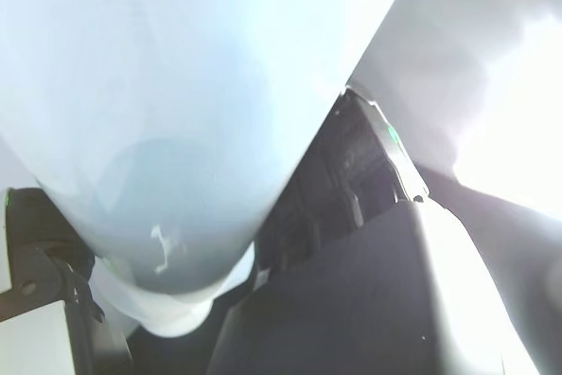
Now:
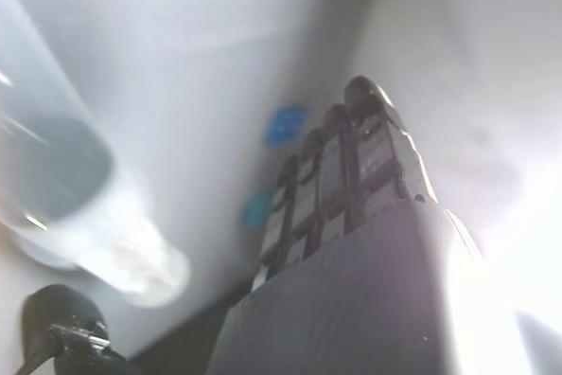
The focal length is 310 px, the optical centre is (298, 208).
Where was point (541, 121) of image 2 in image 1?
[489, 0]
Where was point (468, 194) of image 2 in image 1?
[429, 90]
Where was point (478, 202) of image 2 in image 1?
[439, 95]
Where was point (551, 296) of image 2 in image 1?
[511, 169]
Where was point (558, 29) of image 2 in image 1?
out of view
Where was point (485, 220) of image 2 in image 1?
[447, 112]
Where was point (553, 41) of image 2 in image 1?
out of view
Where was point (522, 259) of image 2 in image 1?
[484, 141]
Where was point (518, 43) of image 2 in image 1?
out of view
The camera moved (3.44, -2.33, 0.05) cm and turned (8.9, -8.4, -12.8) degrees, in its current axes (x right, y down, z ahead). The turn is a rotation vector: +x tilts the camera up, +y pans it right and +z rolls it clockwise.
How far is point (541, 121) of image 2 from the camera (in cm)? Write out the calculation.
Match in image 1: (489, 0)
Lens distortion: small
With the camera's turn undone = (489, 0) rotated by (-8.9, 8.4, 12.8) degrees = (578, 97)
Shift in x = 578 - 541 = 37 px
Pixels from centre = 578 - 298 = 280 px
Depth = (focal length * move right - pixels from centre * move ahead) / shift = (310 * 3.44 - 280 * 0.05) / 37 = (1066.4 - 14) / 37 = 1052.4 / 37 = 28.4 cm
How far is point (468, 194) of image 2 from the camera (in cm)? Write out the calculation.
Match in image 1: (429, 90)
Lens distortion: small
With the camera's turn undone = (429, 90) rotated by (-8.9, 8.4, 12.8) degrees = (499, 173)
Shift in x = 499 - 468 = 31 px
Pixels from centre = 499 - 298 = 201 px
Depth = (focal length * move right - pixels from centre * move ahead) / shift = (310 * 3.44 - 201 * 0.05) / 31 = (1066.4 - 10.05) / 31 = 1056.35 / 31 = 34.1 cm
